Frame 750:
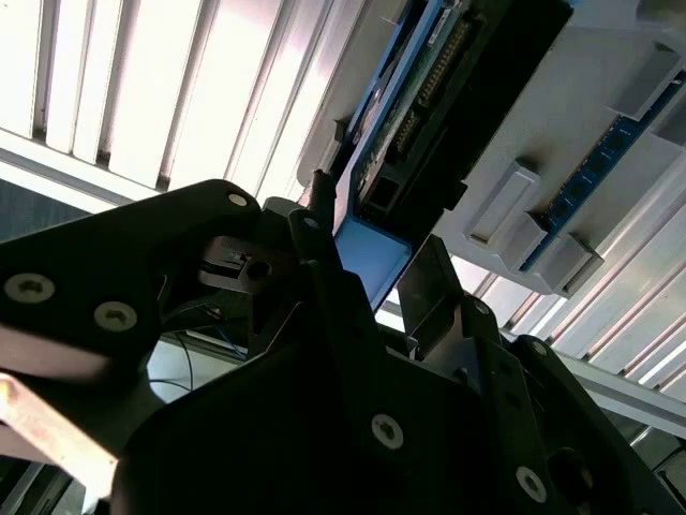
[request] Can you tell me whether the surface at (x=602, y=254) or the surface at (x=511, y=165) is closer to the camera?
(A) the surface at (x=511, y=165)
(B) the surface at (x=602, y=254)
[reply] A
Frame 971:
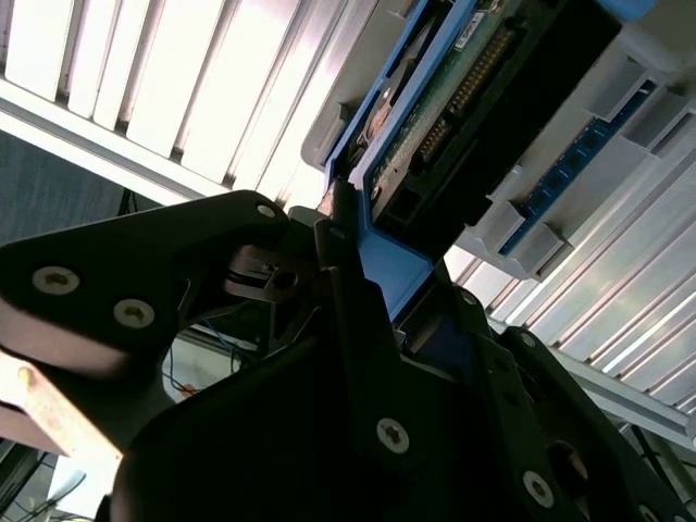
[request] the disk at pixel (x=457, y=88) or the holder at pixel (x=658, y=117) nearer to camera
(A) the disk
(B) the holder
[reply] A
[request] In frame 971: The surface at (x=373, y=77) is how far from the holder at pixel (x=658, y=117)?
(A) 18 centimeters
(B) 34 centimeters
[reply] A
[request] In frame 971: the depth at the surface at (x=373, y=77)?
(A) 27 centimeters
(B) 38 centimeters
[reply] A
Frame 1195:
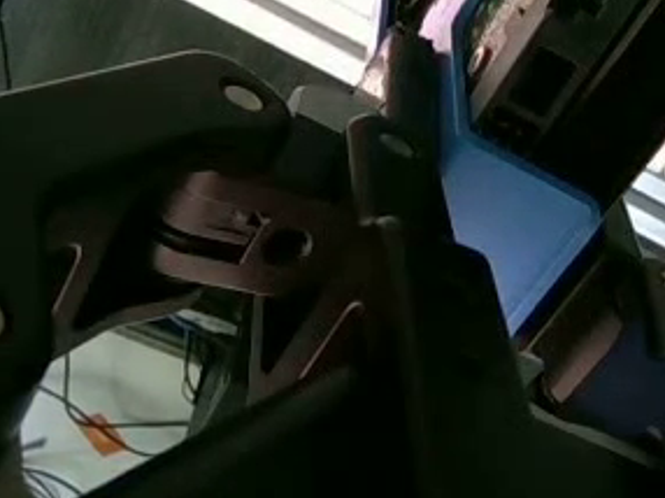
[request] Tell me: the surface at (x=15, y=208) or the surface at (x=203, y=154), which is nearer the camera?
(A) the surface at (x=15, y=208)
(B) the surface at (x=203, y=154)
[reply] A
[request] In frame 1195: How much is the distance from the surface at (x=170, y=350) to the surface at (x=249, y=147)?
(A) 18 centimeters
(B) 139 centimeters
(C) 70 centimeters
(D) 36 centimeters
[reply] B
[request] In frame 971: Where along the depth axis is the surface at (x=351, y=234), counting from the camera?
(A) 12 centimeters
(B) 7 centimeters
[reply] A
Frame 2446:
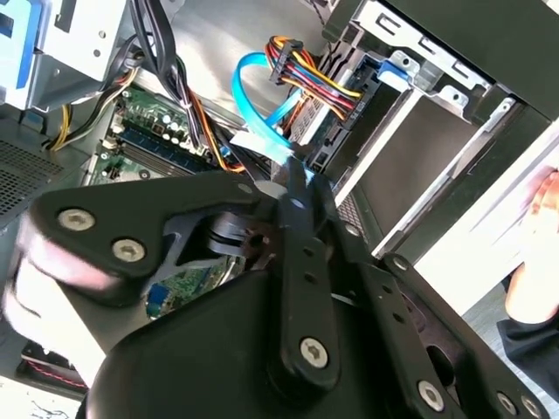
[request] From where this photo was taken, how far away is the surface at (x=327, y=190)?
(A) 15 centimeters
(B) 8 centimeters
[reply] A
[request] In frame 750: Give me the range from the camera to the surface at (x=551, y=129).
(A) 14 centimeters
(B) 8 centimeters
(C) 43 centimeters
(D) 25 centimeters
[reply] D
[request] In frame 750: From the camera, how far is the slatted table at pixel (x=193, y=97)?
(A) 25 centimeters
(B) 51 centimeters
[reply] A
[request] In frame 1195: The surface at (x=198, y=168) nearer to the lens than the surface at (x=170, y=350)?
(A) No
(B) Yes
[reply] B
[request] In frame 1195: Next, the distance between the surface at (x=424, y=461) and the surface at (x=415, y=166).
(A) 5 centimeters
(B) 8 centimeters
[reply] A
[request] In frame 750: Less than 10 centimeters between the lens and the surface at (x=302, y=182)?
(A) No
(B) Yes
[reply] A
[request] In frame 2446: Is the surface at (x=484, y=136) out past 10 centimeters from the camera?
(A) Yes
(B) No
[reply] A
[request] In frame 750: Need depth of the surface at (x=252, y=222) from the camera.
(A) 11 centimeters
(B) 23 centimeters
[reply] A
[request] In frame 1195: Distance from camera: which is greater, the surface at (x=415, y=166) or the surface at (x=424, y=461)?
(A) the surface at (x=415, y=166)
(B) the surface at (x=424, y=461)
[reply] A
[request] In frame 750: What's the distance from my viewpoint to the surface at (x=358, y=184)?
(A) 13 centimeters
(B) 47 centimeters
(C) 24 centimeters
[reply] A
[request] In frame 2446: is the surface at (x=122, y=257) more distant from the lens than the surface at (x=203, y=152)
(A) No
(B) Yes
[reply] A
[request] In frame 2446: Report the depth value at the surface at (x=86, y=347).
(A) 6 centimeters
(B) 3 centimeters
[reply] A
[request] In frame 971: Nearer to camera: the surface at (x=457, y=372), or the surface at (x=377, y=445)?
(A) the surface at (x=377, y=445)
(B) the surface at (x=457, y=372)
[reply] A
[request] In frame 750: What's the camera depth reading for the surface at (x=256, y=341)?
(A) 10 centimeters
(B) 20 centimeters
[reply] A
